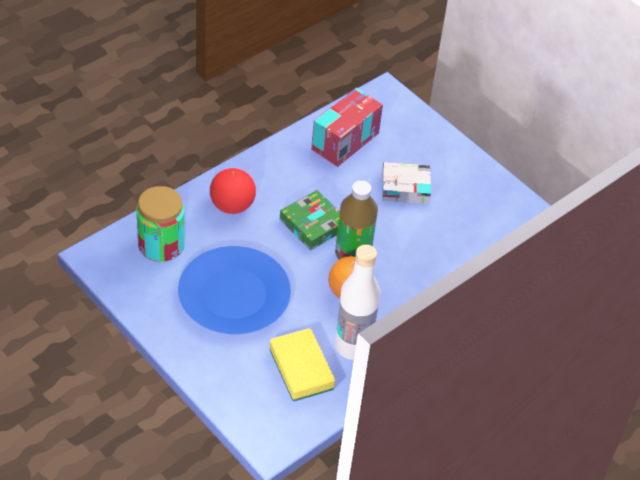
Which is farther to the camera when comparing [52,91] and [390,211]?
[52,91]

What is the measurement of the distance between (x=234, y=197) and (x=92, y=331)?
1.117 meters

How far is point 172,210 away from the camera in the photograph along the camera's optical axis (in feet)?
7.319

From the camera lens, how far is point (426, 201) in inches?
95.45

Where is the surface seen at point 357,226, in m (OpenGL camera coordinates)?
(0.061, 0.022, -2.248)

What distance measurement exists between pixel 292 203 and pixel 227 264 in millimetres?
165

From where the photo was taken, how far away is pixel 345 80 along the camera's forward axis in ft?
13.009

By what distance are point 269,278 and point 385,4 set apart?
2.083 m

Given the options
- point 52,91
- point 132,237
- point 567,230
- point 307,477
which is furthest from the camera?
point 52,91

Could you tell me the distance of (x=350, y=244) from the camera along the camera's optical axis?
2285 millimetres

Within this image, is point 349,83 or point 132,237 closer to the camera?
point 132,237

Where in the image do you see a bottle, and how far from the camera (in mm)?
(356, 221), 2240 mm

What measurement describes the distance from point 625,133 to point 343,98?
50.4 cm

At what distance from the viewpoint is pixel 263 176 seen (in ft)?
8.026

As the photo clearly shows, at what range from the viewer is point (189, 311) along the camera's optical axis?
2.223m

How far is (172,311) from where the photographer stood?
223.9 centimetres

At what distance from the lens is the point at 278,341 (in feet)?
7.151

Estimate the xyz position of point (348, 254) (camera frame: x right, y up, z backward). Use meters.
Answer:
(0.048, -0.024, -2.306)
